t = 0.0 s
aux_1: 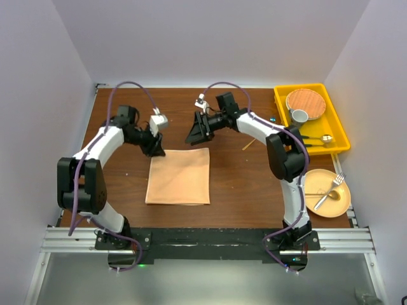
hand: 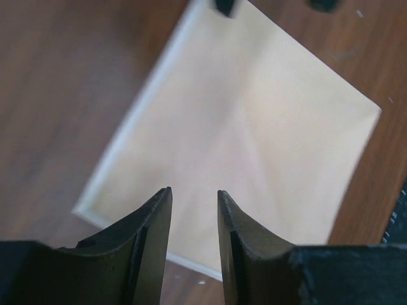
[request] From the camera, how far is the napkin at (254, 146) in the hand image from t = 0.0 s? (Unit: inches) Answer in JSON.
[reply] {"result_in": 10.0}
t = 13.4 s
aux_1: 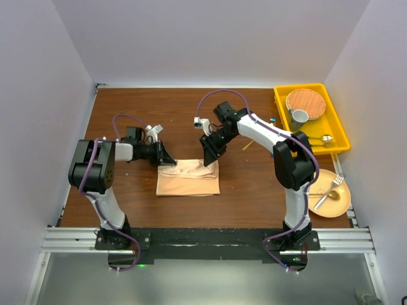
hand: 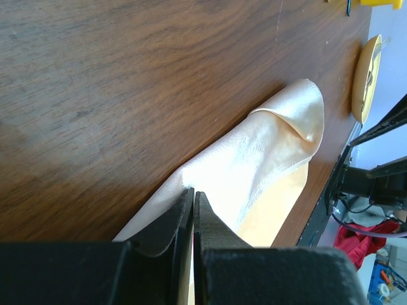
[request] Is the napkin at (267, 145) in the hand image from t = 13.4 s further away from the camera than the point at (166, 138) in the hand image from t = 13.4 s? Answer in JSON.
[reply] {"result": true}
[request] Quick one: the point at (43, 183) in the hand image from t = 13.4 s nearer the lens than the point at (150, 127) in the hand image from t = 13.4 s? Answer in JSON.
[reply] {"result": true}
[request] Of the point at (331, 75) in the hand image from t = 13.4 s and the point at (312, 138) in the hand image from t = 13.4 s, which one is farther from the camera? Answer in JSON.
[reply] {"result": "point at (331, 75) in the hand image from t = 13.4 s"}
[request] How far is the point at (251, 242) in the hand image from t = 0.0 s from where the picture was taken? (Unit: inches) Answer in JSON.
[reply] {"result_in": 2.9}
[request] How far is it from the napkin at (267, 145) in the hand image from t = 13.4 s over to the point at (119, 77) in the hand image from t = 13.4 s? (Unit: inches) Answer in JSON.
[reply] {"result_in": 5.4}
